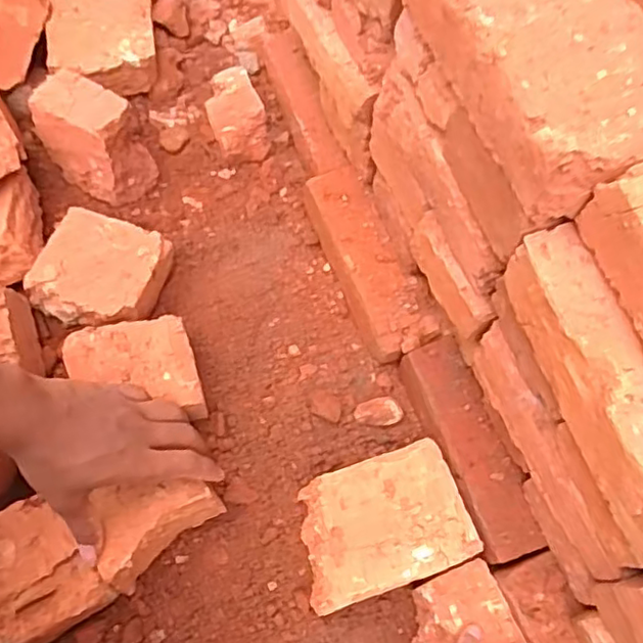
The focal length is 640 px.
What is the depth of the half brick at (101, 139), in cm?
60.8
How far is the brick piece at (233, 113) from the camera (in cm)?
67.1
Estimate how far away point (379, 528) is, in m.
0.506
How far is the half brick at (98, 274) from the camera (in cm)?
59.7
